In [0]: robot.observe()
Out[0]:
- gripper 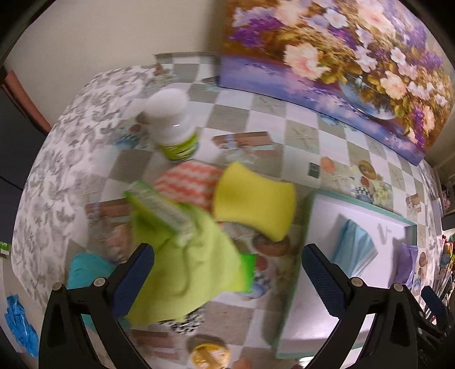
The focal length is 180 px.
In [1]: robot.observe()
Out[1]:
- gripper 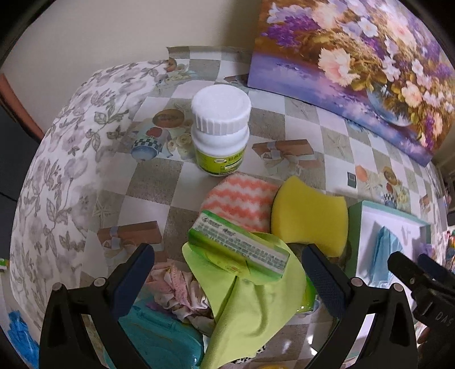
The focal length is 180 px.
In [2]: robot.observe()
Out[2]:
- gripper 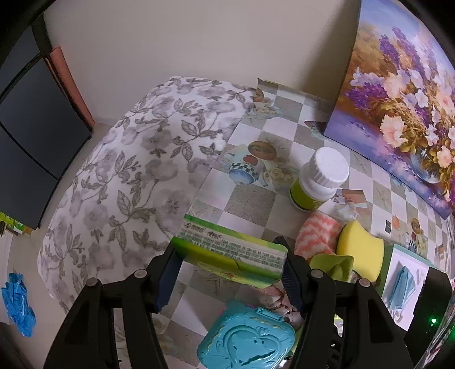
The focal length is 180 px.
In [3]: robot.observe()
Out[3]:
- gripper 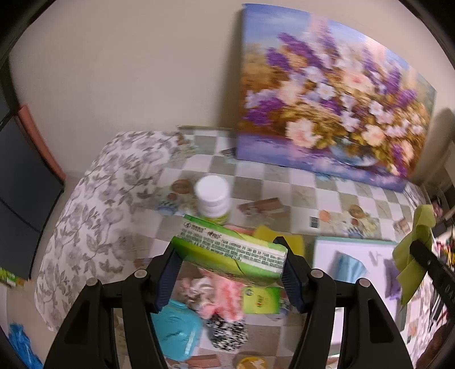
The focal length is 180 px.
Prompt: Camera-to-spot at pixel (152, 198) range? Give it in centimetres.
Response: Around 38.1 cm

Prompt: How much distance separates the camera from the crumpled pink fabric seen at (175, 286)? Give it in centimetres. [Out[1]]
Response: Around 12.0 cm

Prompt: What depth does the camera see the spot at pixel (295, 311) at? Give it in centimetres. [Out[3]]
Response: Around 24.2 cm

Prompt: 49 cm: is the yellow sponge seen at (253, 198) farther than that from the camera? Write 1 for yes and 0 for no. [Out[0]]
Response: 0

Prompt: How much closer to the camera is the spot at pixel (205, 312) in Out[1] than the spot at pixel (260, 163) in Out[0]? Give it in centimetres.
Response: 13.6 cm

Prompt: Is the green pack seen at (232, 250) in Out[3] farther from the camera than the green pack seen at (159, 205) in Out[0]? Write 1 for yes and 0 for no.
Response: 0

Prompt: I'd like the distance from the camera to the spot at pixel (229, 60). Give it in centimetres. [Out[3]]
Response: Around 33.9 cm

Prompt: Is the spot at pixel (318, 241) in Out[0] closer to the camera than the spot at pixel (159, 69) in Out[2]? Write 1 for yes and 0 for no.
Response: 1

